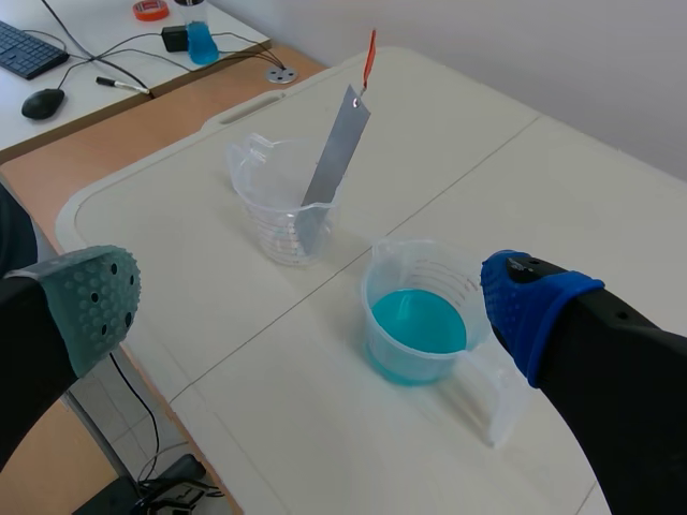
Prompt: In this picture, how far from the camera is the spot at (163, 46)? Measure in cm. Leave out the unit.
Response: 104.0

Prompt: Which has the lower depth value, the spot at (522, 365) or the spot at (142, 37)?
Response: spot at (522, 365)

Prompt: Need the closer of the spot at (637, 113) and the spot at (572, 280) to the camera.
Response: spot at (572, 280)

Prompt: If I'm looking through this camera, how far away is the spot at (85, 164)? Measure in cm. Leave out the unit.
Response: 79.9

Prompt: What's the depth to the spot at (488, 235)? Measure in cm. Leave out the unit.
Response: 42.5

